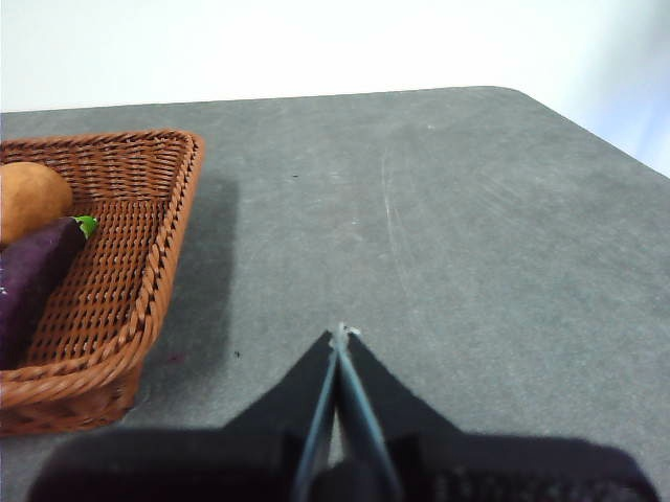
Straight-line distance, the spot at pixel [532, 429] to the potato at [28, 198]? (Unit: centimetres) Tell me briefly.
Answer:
34.7 cm
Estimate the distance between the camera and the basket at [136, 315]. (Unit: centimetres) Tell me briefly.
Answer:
Depth: 21.5 cm.
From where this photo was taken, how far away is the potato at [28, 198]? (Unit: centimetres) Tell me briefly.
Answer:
Roughly 32.5 cm from the viewpoint.
